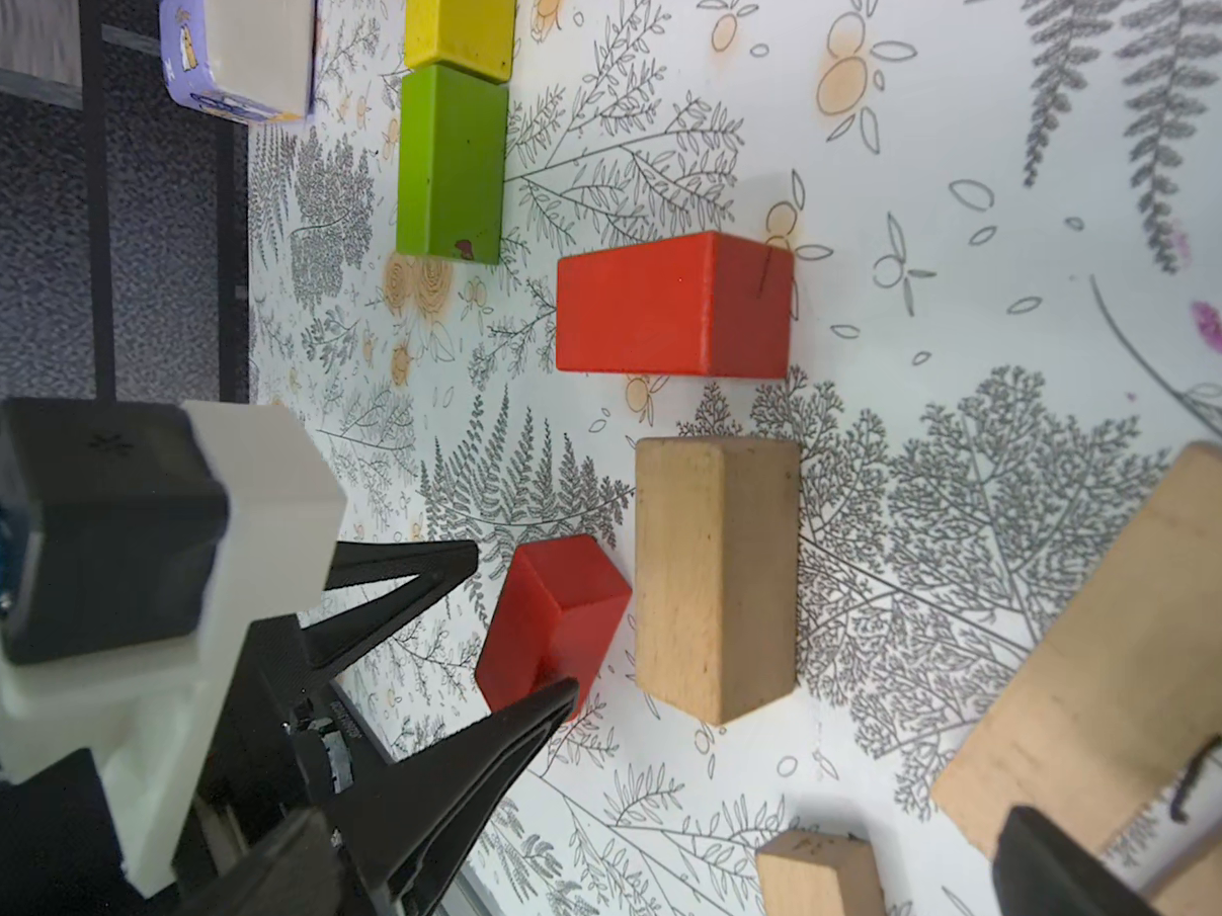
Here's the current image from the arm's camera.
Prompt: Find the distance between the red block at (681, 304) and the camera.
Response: The red block at (681, 304) sits about 0.153 metres away.

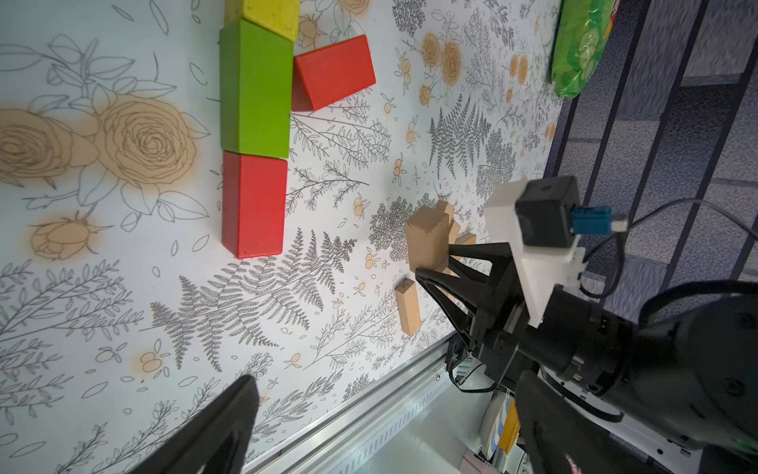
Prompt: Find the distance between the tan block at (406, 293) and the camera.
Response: The tan block at (406, 293) sits about 0.327 metres away.

